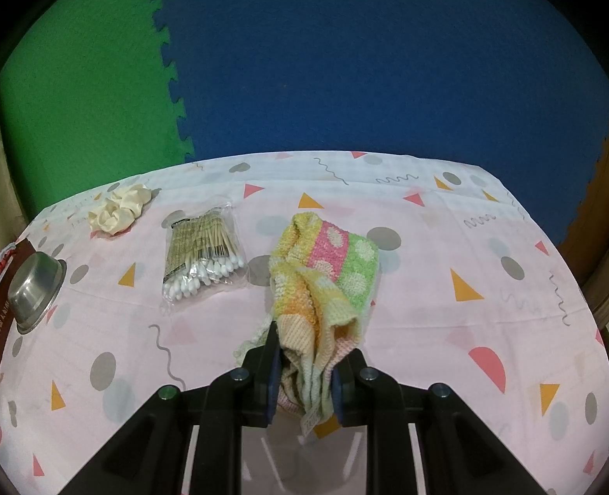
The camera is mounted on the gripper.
Prompt: Depth estimate for point (174,353), please. Answer in a sentence.
Response: From the lens, point (174,353) is about 12.5 centimetres away.

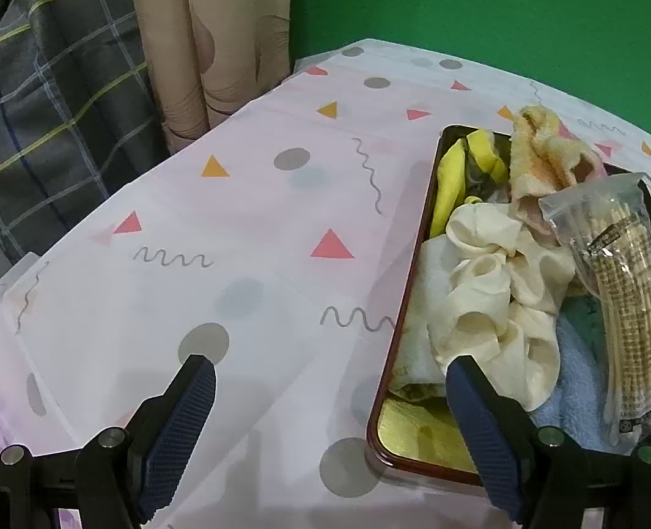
Prompt: Depth estimate for point (371,326), please. Answer in a sentence.
Response: From the lens, point (371,326) is about 21.2 centimetres away.

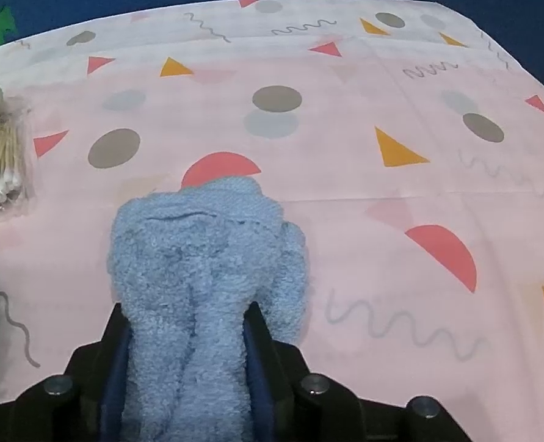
Prompt: Depth estimate for point (262,172), please. Answer in a sentence.
Response: From the lens, point (262,172) is about 18.1 centimetres away.

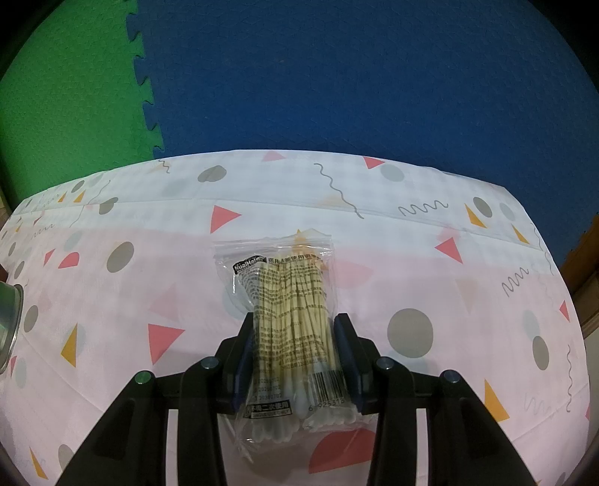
Prompt: Depth estimate for point (308,416), please. Answer in a sentence.
Response: From the lens, point (308,416) is about 8.2 centimetres away.

